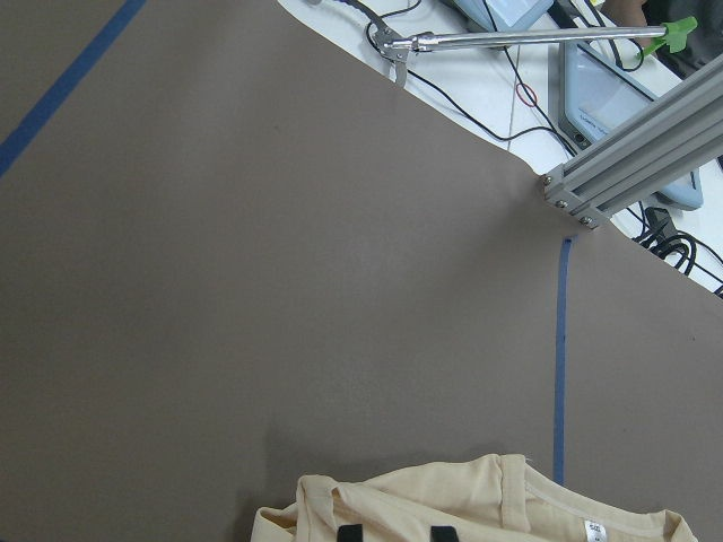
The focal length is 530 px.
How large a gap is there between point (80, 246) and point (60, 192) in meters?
0.033

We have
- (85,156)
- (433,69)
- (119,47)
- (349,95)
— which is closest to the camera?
(85,156)

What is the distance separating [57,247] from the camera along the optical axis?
271 mm

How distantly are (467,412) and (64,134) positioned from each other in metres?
0.302

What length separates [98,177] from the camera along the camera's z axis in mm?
297

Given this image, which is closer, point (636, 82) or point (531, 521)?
point (531, 521)

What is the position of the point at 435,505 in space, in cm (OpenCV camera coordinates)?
(4.4, 13.8, 31.4)

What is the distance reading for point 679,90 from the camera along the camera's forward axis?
1.302 ft

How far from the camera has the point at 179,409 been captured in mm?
269

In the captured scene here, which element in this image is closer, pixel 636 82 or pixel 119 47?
pixel 119 47

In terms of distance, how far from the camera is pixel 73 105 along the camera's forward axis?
0.306 metres

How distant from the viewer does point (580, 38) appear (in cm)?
83.0

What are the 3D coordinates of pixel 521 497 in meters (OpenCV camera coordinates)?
(0.104, 0.146, 0.342)

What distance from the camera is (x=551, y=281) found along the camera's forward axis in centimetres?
46.0

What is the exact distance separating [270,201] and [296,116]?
80 millimetres

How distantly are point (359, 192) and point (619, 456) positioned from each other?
292mm

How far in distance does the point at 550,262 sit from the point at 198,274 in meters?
0.311

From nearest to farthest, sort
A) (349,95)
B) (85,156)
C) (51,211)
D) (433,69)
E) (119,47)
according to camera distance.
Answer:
(51,211) < (85,156) < (119,47) < (349,95) < (433,69)

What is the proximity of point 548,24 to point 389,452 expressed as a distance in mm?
869

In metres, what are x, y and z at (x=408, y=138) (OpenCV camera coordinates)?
(0.039, -0.114, 0.440)

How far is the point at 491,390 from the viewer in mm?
378

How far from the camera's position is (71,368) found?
0.253 metres

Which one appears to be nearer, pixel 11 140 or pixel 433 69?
pixel 11 140
